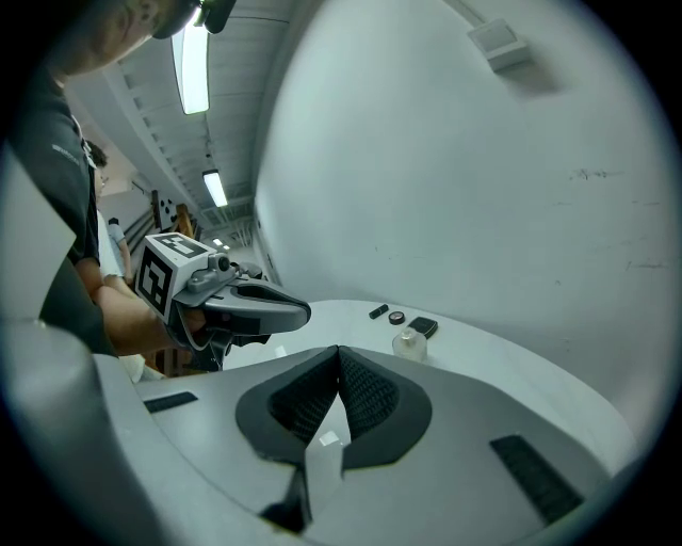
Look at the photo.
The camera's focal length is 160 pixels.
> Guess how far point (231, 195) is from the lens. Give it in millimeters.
The z-distance from the camera to point (231, 195) is 2687 mm.
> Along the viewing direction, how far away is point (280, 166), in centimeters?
Seen from the camera, point (280, 166) lies at a depth of 109.9 cm.
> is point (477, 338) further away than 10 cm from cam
yes
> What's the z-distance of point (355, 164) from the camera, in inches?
Seen from the camera, point (355, 164) lies at a depth of 19.8 in.
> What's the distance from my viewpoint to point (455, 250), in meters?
Looking through the camera, point (455, 250) is about 0.337 m away.
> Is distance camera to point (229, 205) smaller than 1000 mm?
no
